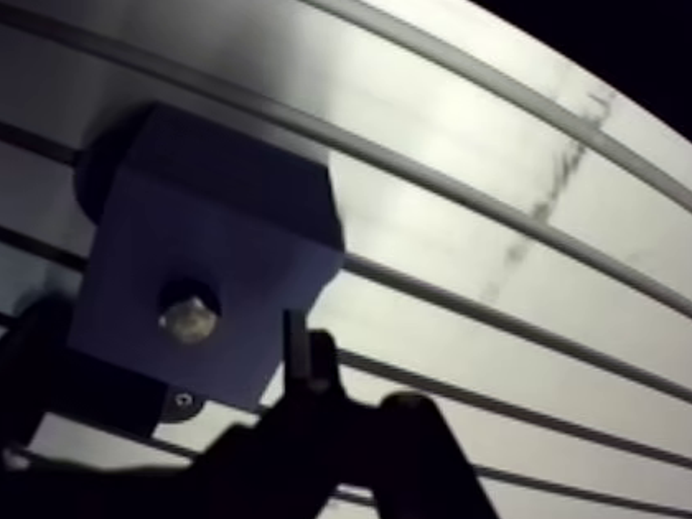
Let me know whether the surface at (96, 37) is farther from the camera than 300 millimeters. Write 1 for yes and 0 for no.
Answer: 0
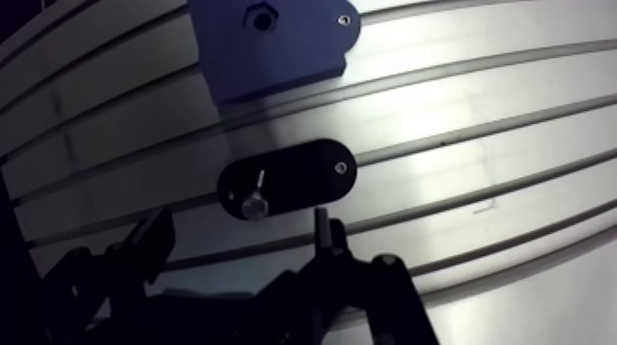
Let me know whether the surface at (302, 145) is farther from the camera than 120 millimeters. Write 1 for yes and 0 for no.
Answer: 1
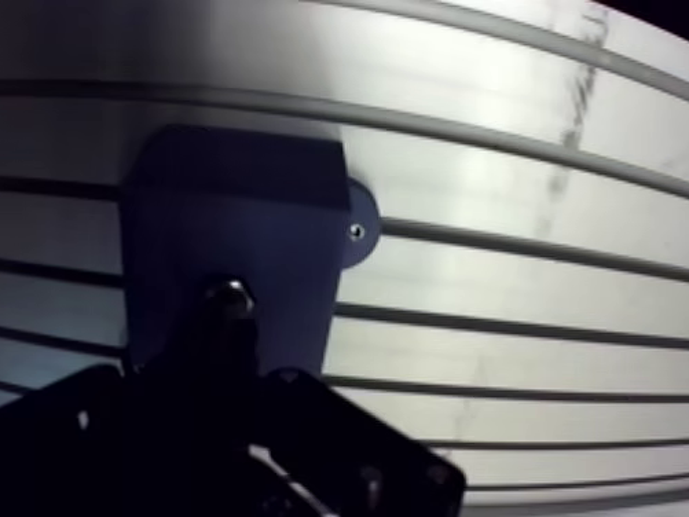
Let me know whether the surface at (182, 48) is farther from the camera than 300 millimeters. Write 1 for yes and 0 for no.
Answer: 0
